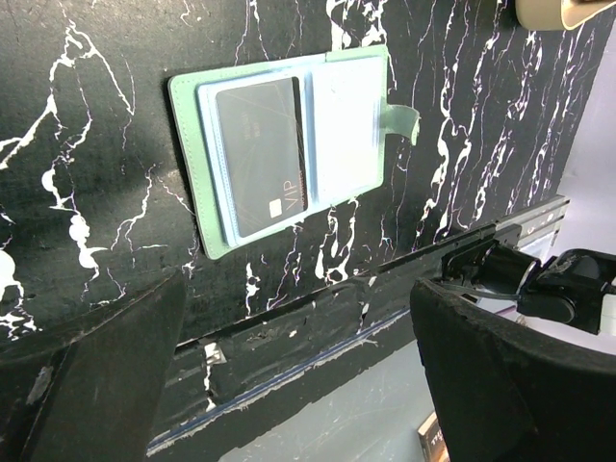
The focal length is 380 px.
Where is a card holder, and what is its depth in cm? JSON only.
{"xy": [248, 163], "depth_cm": 21.4}
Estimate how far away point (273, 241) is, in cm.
26.1
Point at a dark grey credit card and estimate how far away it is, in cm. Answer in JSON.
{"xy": [260, 115], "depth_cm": 20.8}
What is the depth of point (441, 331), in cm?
11.5
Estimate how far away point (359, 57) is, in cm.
24.7
